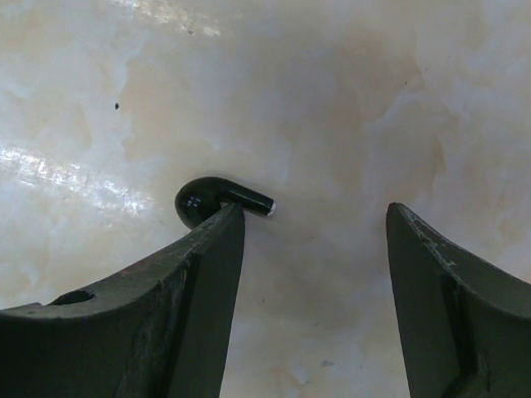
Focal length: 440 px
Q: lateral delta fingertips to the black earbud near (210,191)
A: Should be 0.035 m left.
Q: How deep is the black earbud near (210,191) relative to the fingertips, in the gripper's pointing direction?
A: Looks like 0.005 m.
